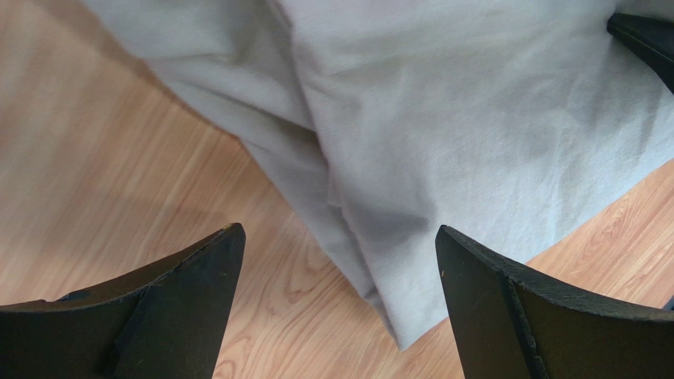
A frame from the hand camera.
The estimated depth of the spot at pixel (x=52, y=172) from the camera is 13.2 cm.
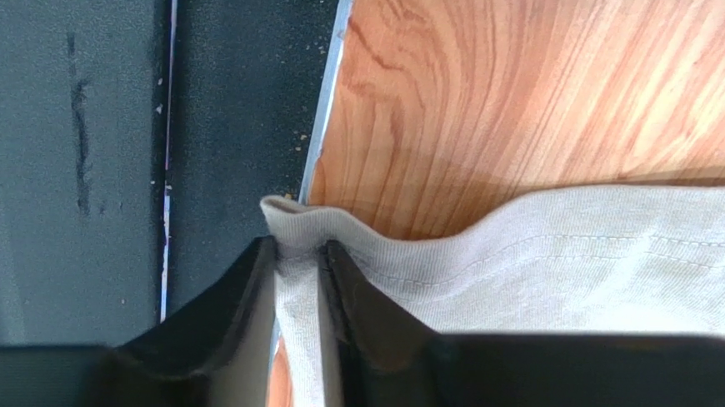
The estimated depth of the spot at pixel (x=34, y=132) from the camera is 11.7 cm.
